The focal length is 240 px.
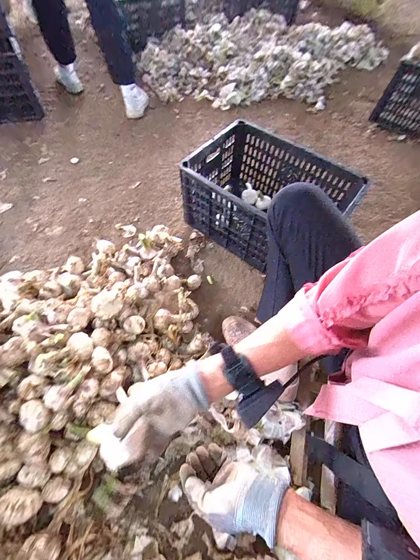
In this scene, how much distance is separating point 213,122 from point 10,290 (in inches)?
47.40

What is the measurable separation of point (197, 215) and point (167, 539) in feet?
2.59

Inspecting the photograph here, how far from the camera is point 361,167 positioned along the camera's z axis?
1.07 metres

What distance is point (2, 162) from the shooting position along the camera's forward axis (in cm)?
95.3

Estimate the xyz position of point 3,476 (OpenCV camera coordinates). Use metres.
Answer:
(-0.369, 0.352, 0.432)

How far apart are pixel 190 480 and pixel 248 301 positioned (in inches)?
17.97

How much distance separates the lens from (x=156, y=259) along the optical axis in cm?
69.7

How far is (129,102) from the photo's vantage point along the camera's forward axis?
3.886ft

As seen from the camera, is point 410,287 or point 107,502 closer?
point 410,287

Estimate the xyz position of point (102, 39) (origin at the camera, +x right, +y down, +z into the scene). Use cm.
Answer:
(-51.4, -115.3, 115.9)

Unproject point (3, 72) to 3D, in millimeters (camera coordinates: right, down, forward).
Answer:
(-842, -849, 987)

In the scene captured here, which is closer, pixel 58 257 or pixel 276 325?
pixel 276 325

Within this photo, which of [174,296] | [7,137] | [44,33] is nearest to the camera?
[174,296]

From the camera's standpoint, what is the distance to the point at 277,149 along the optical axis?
2.473ft

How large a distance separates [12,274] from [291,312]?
749mm

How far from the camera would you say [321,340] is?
0.29 meters

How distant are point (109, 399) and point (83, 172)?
91.8cm

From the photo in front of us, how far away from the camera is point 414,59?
0.93 meters

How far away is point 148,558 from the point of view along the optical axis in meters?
0.46

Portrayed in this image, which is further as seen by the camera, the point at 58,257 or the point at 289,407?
the point at 58,257

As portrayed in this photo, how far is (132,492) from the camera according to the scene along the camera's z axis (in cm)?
50.2

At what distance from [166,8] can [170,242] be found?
1.86 metres

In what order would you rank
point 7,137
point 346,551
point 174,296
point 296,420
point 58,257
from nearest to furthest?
1. point 346,551
2. point 296,420
3. point 174,296
4. point 58,257
5. point 7,137
